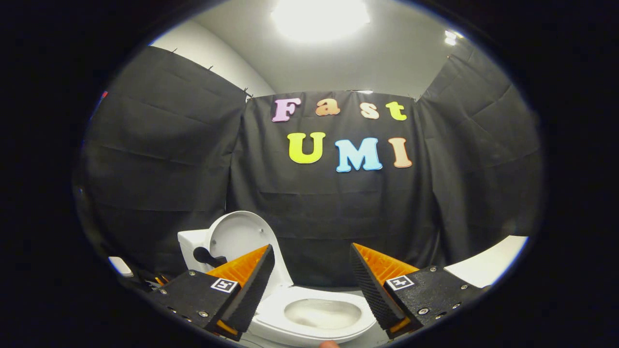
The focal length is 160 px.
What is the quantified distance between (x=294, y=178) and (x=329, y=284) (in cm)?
103.3

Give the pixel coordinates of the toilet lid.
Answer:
(239,237)

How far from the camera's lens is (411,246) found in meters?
0.985

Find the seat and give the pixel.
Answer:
(316, 333)

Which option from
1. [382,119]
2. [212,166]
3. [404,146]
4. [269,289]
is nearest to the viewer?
[269,289]

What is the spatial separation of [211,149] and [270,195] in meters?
0.641

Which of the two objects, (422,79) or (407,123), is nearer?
(407,123)

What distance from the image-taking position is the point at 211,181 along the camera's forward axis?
3.345 ft

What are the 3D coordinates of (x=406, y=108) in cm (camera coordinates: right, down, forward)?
(98.2, -89.1, 132.2)

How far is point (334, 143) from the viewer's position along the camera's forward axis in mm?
1273

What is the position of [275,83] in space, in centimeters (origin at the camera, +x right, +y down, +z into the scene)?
(-77.8, -223.0, 253.9)

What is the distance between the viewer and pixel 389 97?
1413mm

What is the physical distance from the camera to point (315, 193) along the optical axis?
3.854ft

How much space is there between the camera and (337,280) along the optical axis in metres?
1.004

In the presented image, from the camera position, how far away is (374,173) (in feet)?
3.818

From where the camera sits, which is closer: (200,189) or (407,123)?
(200,189)

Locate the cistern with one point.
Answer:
(192, 249)

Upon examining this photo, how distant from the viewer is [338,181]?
118.1 centimetres

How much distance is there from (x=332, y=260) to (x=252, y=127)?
1.459m

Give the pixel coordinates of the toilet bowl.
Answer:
(323, 313)

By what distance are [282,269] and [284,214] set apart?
2.025 feet
